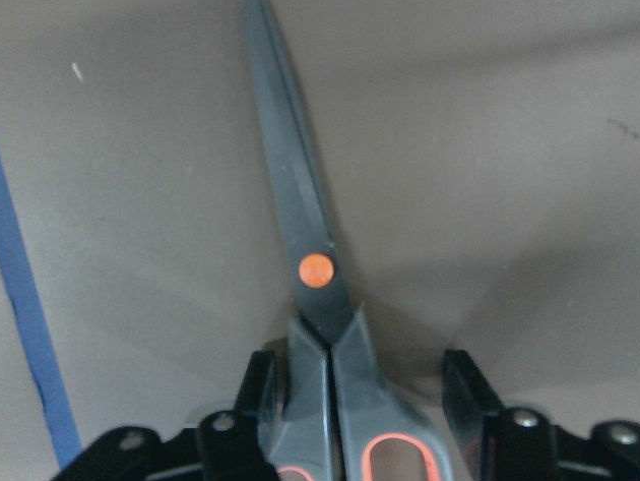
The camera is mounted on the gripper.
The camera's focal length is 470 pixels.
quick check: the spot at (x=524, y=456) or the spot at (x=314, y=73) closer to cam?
Pretty sure it's the spot at (x=524, y=456).
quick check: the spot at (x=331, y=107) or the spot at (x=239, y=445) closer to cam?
Pretty sure it's the spot at (x=239, y=445).
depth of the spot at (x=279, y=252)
Estimated at 15.3 centimetres.
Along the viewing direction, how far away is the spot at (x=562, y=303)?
Looks like 15.3 centimetres.
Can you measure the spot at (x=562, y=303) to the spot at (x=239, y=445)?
approx 11.2 centimetres
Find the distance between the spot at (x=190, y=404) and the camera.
Close to 16.3 centimetres.
